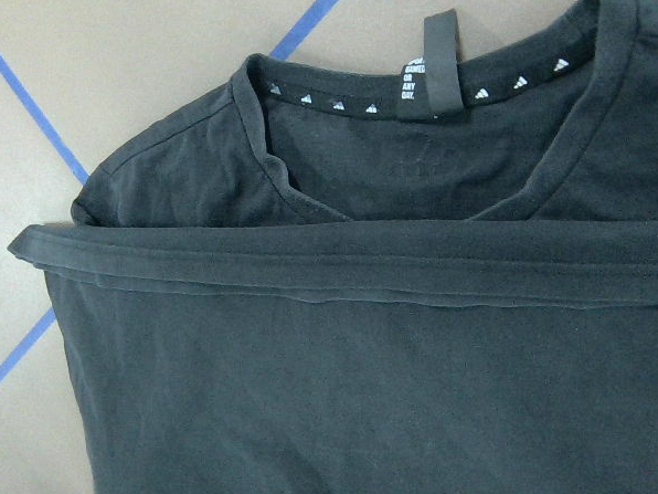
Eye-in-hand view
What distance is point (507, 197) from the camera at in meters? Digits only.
0.265
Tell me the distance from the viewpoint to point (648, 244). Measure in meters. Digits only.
0.235
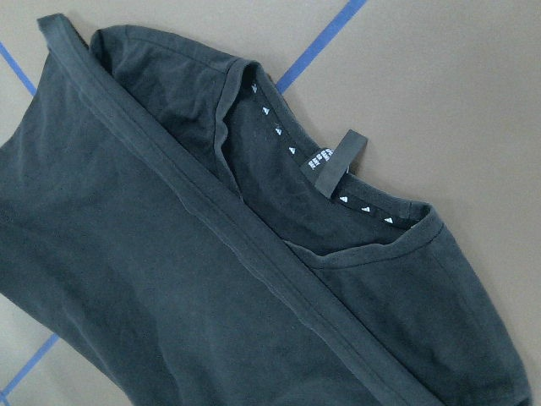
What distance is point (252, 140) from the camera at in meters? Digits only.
0.334
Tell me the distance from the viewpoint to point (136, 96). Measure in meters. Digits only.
0.373
